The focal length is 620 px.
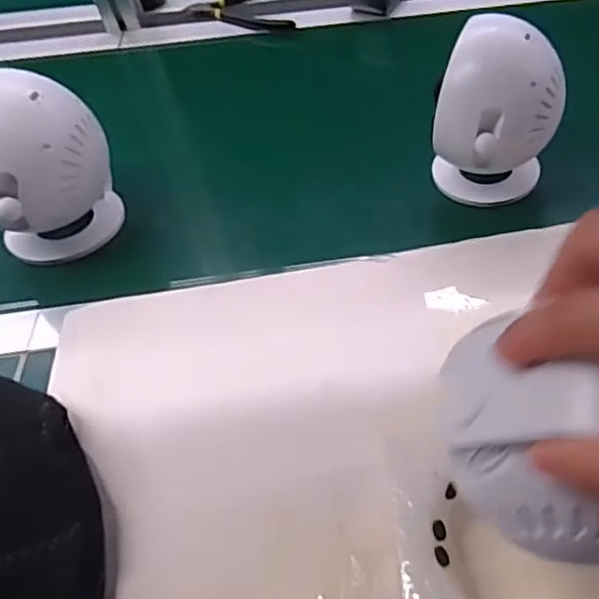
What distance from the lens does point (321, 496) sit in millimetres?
361

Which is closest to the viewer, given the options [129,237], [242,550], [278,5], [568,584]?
[568,584]

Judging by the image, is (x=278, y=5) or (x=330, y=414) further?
(x=278, y=5)

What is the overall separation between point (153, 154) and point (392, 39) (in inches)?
14.23

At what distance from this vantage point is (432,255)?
468 mm

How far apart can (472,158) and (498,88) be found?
5.5 cm

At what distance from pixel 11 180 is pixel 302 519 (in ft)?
1.023

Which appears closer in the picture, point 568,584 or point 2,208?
point 568,584

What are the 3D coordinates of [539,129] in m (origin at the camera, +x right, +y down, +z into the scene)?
(0.180, -0.127, 0.442)

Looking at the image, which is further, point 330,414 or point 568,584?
point 330,414

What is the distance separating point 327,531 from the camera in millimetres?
347

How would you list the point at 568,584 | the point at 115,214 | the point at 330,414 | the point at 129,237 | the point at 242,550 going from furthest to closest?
the point at 129,237
the point at 115,214
the point at 330,414
the point at 242,550
the point at 568,584

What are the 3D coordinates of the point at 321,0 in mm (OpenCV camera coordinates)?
(35, -370, 797)

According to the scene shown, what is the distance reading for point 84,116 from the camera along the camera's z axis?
50.9 centimetres

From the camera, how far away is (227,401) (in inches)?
16.55

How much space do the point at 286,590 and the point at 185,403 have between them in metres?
0.142

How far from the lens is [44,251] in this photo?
56.1 cm

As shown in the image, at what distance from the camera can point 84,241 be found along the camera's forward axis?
567mm

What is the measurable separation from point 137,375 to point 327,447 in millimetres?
146

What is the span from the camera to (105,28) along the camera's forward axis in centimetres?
81.4

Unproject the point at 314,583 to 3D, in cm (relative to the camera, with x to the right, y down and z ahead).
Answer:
(1.0, 15.2, 33.1)

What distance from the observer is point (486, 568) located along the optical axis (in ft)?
1.115
